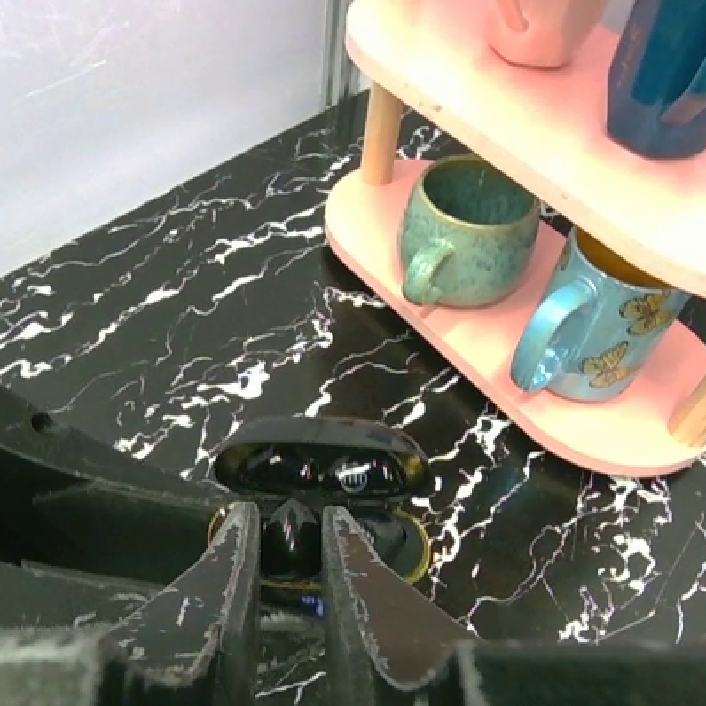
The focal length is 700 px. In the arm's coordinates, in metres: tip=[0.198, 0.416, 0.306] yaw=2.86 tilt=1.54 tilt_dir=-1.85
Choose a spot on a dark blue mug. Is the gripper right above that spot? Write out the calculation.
Dark blue mug: pixel (692, 61)
Spot straight below the gripper: (291, 546)
Error right in the picture ≈ 0.199 m
Error up in the picture ≈ 0.283 m
Picture right, in the arm's axes = (cos(yaw), sin(yaw)) = (cos(2.86), sin(2.86)) = (-0.961, 0.278)
Picture up, in the arm's axes = (-sin(yaw), cos(yaw)) = (-0.278, -0.961)
Move = error right × picture right + error up × picture up = 0.199 × (-0.961, 0.278) + 0.283 × (-0.278, -0.961) = (-0.270, -0.217) m
Goal = tip + move = (0.198, 0.416) + (-0.270, -0.217) = (-0.072, 0.199) m
Distance to move = √((-0.270)² + (-0.217)²) = 0.346 m
Lined up (within 0.02 m)? 0.346 ≥ 0.02, so no
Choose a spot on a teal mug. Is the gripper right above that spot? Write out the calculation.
Teal mug: pixel (467, 235)
Spot straight below the gripper: (291, 546)
Error right in the picture ≈ 0.121 m
Error up in the picture ≈ 0.338 m
Picture right, in the arm's axes = (cos(yaw), sin(yaw)) = (cos(2.86), sin(2.86)) = (-0.961, 0.278)
Picture up, in the arm's axes = (-sin(yaw), cos(yaw)) = (-0.278, -0.961)
Move = error right × picture right + error up × picture up = 0.121 × (-0.961, 0.278) + 0.338 × (-0.278, -0.961) = (-0.210, -0.291) m
Goal = tip + move = (0.198, 0.416) + (-0.210, -0.291) = (-0.012, 0.125) m
Distance to move = √((-0.210)² + (-0.291)²) = 0.359 m
Lined up (within 0.02 m)? 0.359 ≥ 0.02, so no
